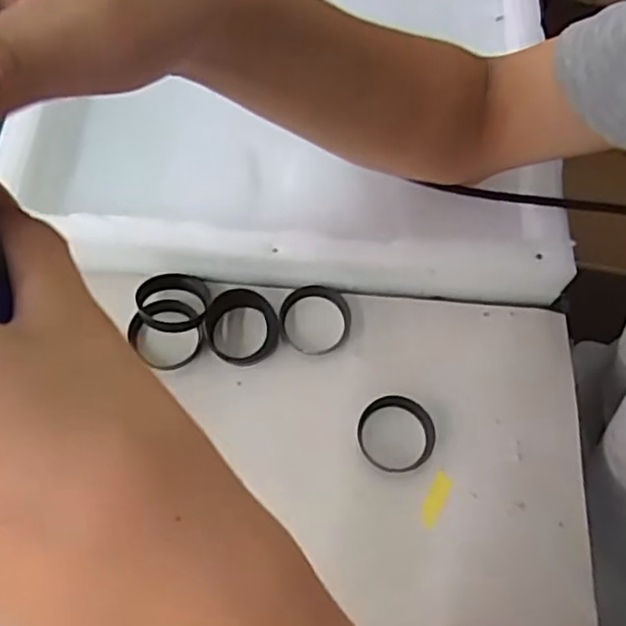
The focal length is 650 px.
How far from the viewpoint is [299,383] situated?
0.392 metres

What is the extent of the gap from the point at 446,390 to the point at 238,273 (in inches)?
5.69

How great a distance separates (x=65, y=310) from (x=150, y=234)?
0.743ft

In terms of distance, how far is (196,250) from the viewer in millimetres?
381

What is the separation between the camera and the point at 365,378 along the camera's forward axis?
397 millimetres

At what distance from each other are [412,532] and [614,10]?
0.287 m

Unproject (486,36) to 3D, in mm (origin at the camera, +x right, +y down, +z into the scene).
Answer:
(134, -214, 505)

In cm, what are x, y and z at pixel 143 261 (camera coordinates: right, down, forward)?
(-10.2, -3.1, 39.6)

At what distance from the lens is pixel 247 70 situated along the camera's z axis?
0.832ft

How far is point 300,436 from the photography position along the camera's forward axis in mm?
377

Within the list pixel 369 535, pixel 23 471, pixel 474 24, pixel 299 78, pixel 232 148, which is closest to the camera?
pixel 23 471

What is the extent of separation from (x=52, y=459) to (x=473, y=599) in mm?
290

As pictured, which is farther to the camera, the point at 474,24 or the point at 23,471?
the point at 474,24

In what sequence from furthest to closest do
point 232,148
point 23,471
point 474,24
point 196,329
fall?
point 474,24 > point 232,148 > point 196,329 > point 23,471

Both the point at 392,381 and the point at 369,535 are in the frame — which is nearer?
the point at 369,535

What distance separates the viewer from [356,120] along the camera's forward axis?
1.018 ft

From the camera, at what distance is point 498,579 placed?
0.357 metres

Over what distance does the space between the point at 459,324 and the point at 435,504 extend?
4.47 inches

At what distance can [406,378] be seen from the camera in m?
0.398

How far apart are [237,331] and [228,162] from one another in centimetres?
11.7

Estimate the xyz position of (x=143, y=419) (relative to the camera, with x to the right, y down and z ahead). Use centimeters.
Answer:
(-3.7, 2.3, 14.4)

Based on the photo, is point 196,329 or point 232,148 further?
point 232,148

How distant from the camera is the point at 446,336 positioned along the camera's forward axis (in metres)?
0.410
